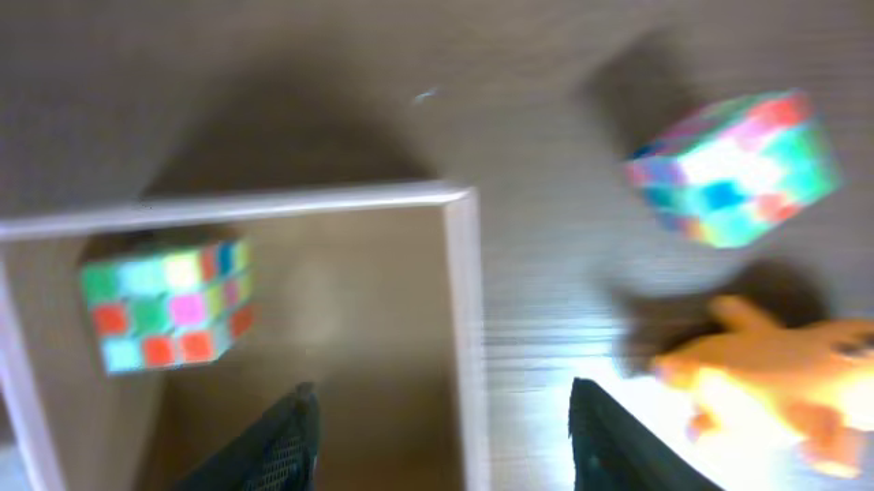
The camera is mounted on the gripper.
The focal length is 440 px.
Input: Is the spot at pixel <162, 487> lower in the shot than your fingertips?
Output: Yep.
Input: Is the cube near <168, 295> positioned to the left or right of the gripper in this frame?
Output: Left.
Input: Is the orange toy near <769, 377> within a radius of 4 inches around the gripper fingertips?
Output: Nope.
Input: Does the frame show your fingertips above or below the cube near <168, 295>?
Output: Below.
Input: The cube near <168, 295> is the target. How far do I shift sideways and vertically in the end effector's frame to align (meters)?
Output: Left: 0.130 meters; down: 0.041 meters.
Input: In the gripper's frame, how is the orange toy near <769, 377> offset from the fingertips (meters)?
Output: Right: 0.188 meters; down: 0.099 meters; forward: 0.122 meters.
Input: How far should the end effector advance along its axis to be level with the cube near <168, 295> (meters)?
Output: 0.112 meters.
